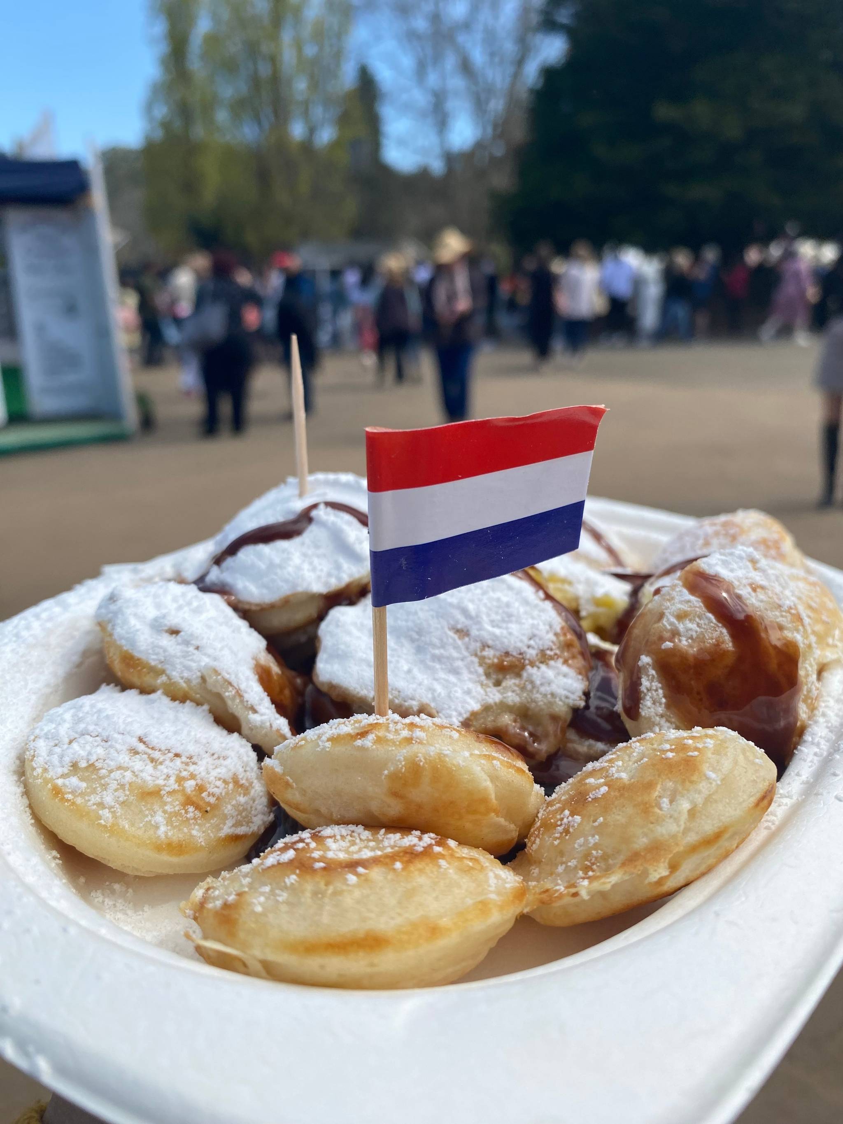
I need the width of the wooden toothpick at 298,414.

2 mm.

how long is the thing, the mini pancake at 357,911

40 mm.

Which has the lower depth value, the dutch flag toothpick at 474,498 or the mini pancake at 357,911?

The mini pancake.

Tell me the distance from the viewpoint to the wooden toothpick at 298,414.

224 mm.

